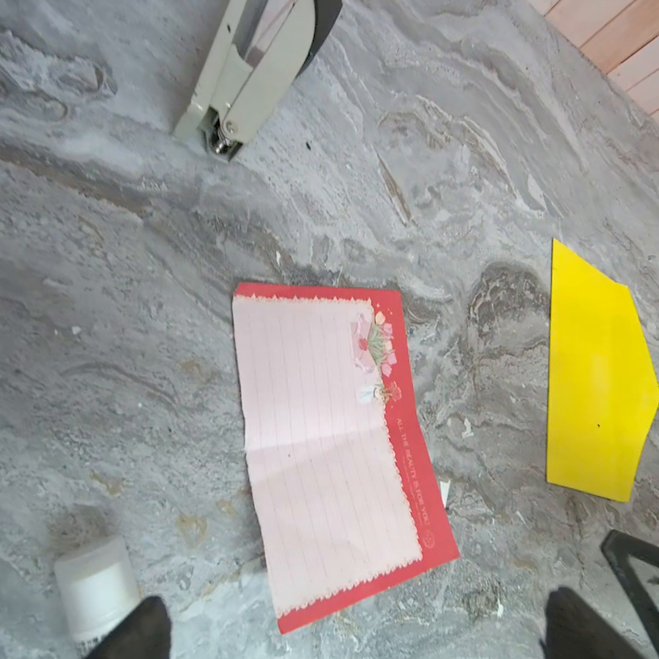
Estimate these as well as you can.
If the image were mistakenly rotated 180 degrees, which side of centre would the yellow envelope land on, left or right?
left

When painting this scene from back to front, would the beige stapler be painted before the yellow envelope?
no

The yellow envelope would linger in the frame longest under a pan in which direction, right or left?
right

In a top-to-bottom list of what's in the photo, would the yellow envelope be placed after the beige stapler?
yes

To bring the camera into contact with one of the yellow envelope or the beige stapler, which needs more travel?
the yellow envelope

